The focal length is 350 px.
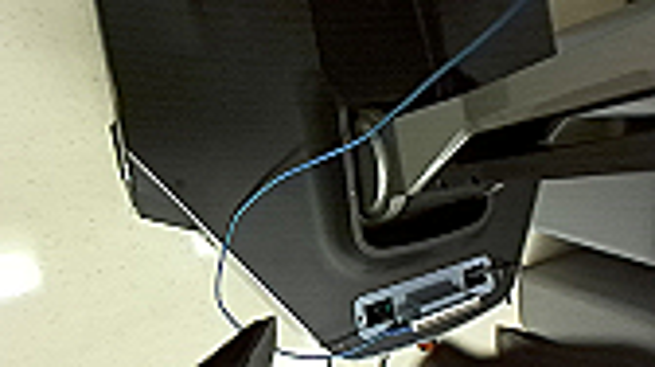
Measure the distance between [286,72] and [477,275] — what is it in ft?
1.24

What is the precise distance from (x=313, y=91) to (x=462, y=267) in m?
0.31

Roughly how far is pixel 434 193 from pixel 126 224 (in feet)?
1.78

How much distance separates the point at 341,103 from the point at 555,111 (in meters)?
0.21

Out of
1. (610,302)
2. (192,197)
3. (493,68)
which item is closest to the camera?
(192,197)

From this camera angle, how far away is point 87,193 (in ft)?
2.01

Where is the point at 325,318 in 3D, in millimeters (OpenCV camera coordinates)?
(-2, 157, 413)

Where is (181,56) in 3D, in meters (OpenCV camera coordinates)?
(-0.154, -0.134, 0.373)

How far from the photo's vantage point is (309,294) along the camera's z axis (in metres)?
0.41

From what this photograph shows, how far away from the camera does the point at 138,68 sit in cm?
36.0

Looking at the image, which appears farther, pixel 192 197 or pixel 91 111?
pixel 91 111

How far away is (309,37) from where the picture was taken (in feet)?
1.35

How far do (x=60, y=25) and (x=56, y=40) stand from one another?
2.6 centimetres

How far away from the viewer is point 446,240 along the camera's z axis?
45.4 centimetres

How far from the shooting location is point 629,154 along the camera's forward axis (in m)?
0.20

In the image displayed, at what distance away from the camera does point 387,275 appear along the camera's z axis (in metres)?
0.44

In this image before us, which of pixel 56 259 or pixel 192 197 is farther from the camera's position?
pixel 56 259

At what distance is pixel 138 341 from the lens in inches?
26.04

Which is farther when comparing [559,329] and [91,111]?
[559,329]

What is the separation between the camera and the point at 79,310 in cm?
62.5

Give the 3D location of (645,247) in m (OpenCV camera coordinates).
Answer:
(0.657, 0.133, 0.729)

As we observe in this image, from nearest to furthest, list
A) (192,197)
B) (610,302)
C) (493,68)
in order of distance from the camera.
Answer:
(192,197) < (493,68) < (610,302)

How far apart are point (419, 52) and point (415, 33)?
29 mm
